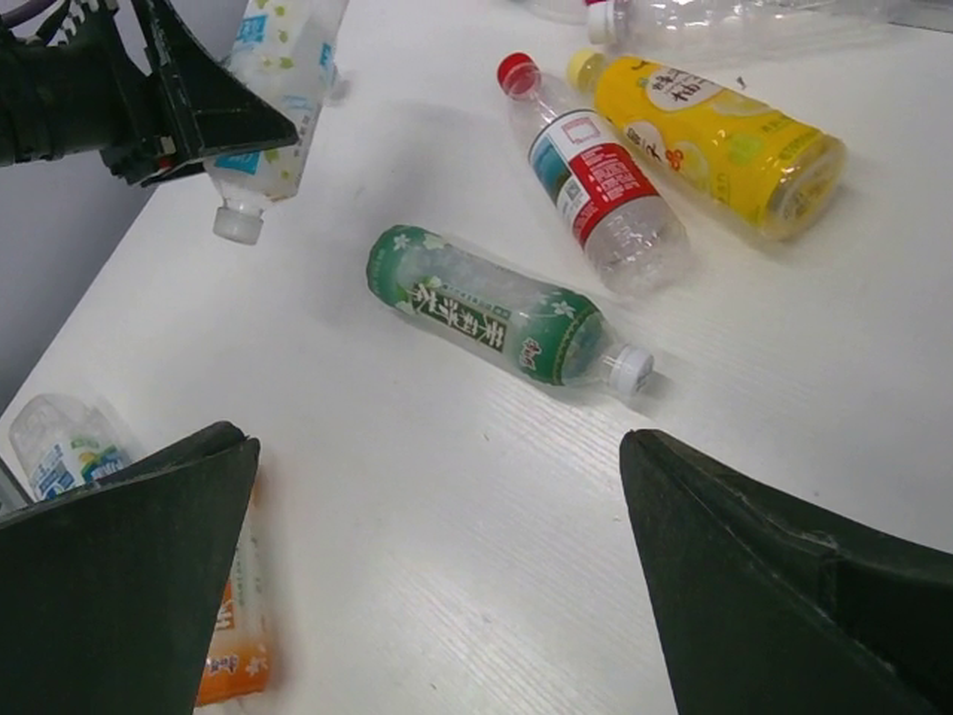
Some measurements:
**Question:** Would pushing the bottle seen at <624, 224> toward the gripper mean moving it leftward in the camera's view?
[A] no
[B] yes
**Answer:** B

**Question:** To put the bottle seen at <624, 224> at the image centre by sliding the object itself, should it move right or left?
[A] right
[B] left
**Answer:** B

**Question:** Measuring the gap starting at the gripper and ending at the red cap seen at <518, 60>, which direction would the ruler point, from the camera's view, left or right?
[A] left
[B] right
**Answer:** B

